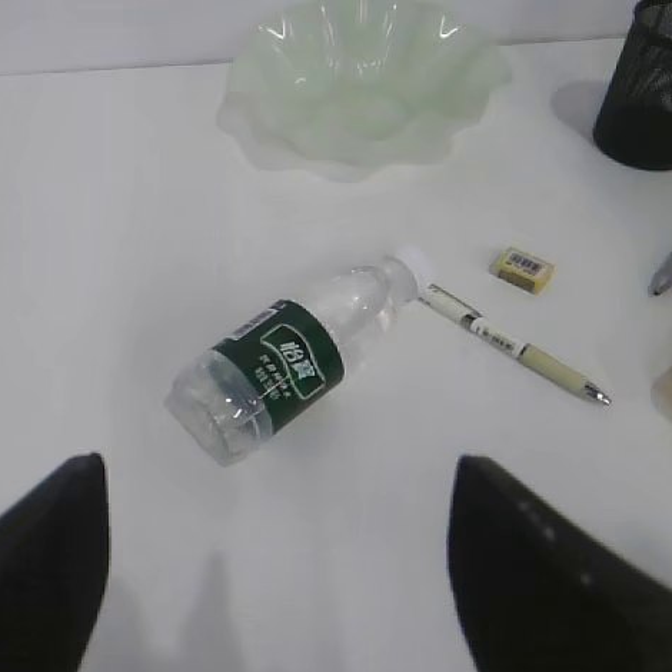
Input: To drag the bottle located at column 280, row 363 away from the yellow eraser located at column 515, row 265, should I pull it leftward in the picture? Return JSON.
Output: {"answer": "yes"}
Input: If the bottle located at column 280, row 363 were exchanged with the yellow eraser, would the bottle located at column 280, row 363 have to travel leftward in the camera's view? Return JSON.
Output: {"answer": "no"}
